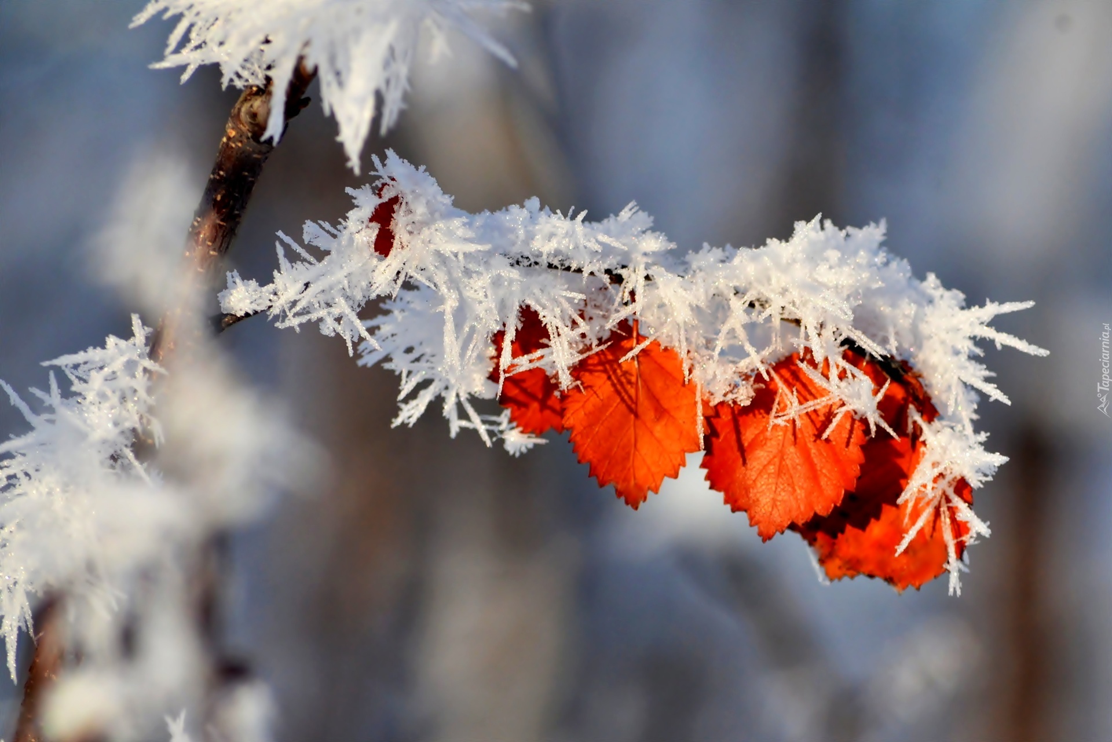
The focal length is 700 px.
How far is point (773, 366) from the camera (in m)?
0.097
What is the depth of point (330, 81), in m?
0.067
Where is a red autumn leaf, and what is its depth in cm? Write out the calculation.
Location: (880, 496)
Endpoints: (877, 576), (902, 365)
Span in pixels = √((902 - 877)² + (576 - 365)²) = 212 px
Real span ≈ 3.2 cm
Distance from the camera = focal length × real span / span in pixels = 700 × 3.2 / 212 = 10.6 cm
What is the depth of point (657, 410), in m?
0.094
